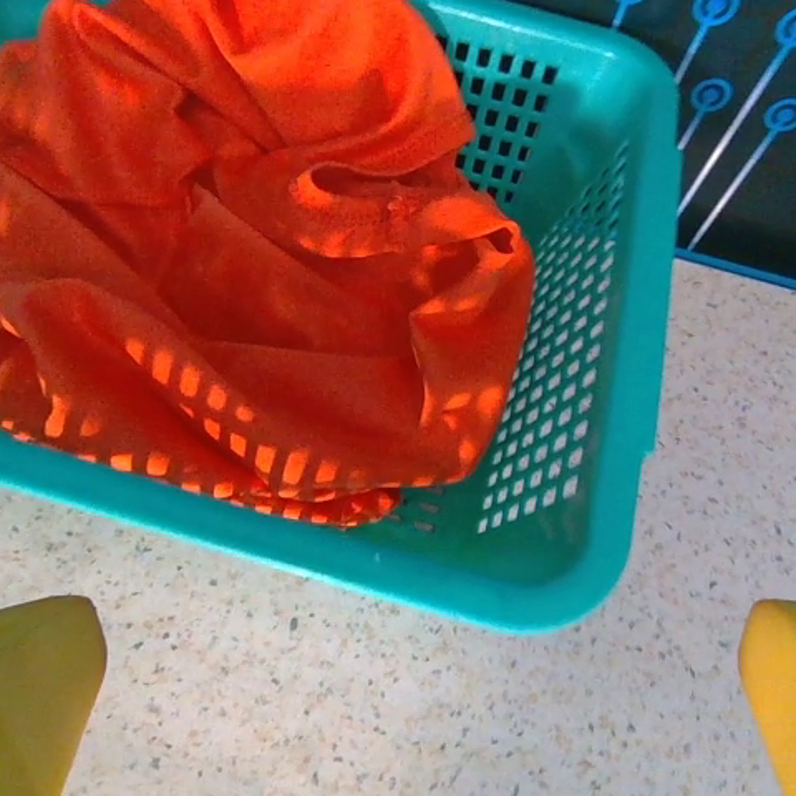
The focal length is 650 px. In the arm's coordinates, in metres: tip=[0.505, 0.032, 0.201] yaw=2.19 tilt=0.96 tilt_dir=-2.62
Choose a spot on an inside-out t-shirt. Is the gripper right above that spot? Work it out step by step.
Inside-out t-shirt: pixel (211, 249)
Spot straight below the gripper: (358, 696)
Offset right in the image ≈ -0.074 m
Offset up in the image ≈ 0.173 m
Image right, in the arm's axes = (cos(yaw), sin(yaw)) = (cos(2.19), sin(2.19)) = (-0.580, 0.814)
Image up, in the arm's axes = (-sin(yaw), cos(yaw)) = (-0.814, -0.580)
Move = offset right × image right + offset up × image up = -0.074 × (-0.580, 0.814) + 0.173 × (-0.814, -0.580) = (-0.098, -0.161) m
Goal = tip + move = (0.505, 0.032) + (-0.098, -0.161) = (0.407, -0.129) m
Length of the move = √((-0.098)² + (-0.161)²) = 0.188 m
Lined up (within 0.02 m)? 0.188 ≥ 0.02, so no
